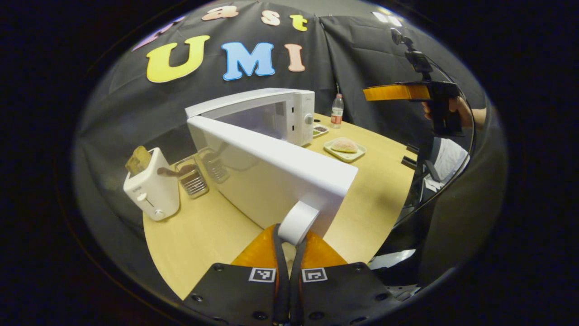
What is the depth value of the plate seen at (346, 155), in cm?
57.2
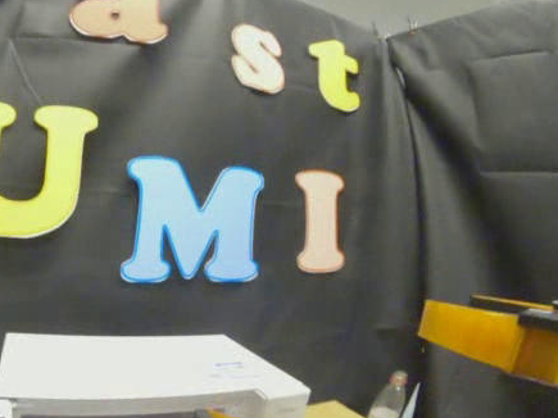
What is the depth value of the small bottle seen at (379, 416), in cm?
72.6
